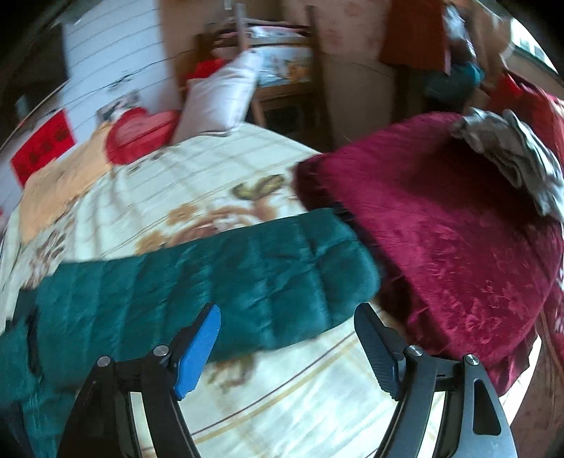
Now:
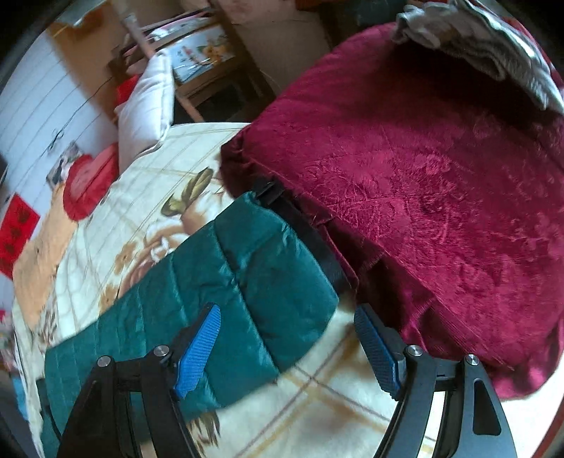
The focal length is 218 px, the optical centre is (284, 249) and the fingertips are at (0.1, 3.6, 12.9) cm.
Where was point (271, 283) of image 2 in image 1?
[339, 267]
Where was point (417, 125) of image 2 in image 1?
[444, 204]
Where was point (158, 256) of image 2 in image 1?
[224, 225]
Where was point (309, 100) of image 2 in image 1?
[376, 156]
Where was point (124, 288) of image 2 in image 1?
[176, 240]
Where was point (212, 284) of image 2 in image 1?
[291, 258]
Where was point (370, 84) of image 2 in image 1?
[423, 162]
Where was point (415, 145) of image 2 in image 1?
[439, 217]
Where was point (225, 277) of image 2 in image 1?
[303, 255]
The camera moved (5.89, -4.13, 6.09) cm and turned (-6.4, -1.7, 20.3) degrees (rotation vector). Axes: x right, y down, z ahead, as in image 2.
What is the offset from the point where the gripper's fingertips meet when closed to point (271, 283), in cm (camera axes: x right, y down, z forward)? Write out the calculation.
In image 1: (339, 267)
Lens distortion: small
With the camera's turn undone = (339, 267) rotated by (6.4, 1.7, -20.3) degrees = (345, 222)
Parallax in x = 345 - 271 = 74 px
Pixels from centre = 345 - 284 = 61 px
Depth = (focal length * move right - pixels from centre * move ahead) / parallax = (218 * 5.89 - 61 * 6.09) / 74 = (1284.02 - 371.49) / 74 = 912.53 / 74 = 12.3 cm
Right of the camera = (x - centre x) * depth / focal length = (271 - 284) * 12.3 / 218 = -0.7 cm
Down from the camera = (y - centre y) * depth / focal length = (283 - 249) * 12.3 / 218 = 1.9 cm
From the fingertips = (right, down, depth) - fingertips = (-0.7, 1.9, 12.3) - (0.1, 3.6, 12.9) = (-0.8, -1.7, -0.6) cm
Between the fingers? no
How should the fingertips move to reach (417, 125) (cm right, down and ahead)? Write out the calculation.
In image 1: (444, 204)
Lens distortion: too large to triangulate
Estimated depth ≈ 14.0 cm
Right of the camera ≈ 11.6 cm
Down from the camera ≈ -10.8 cm
From the fingertips = (right, down, depth) - fingertips = (11.6, -10.8, 14.0) - (0.1, 3.6, 12.9) = (11.5, -14.4, 1.1) cm
Between the fingers? no
